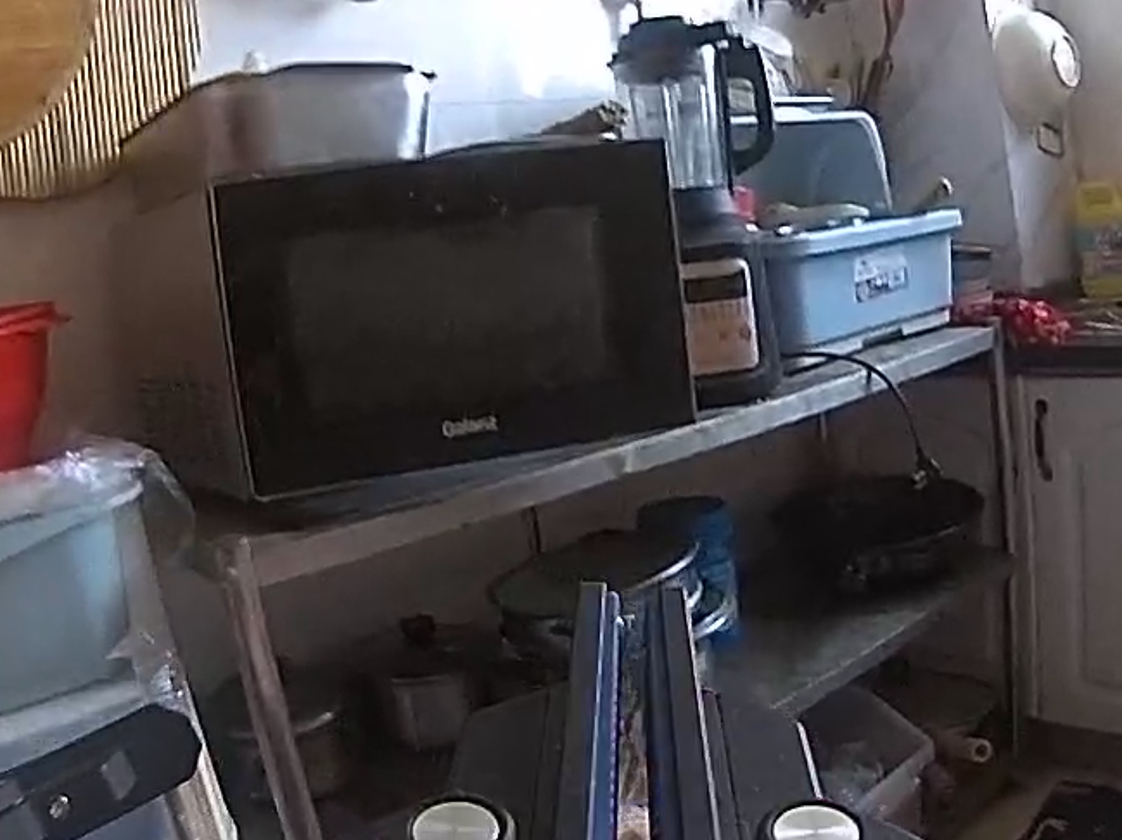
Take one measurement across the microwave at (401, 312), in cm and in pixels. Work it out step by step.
Real span: about 25.3 cm
Opposite edges: (380, 161), (424, 470)
Apparent span = sqrt((424 - 380)^2 + (470 - 161)^2) = 312 px
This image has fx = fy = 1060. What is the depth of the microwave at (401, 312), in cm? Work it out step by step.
Distance from the camera = focal length * real span / apparent span = 1060 * 25.3 / 312 = 86.0 cm
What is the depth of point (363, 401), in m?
0.834
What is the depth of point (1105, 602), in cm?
148.1
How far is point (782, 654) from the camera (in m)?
1.297
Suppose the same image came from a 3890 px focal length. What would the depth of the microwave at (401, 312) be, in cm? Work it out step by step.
Distance from the camera = focal length * real span / apparent span = 3890 * 25.3 / 312 = 315.4 cm
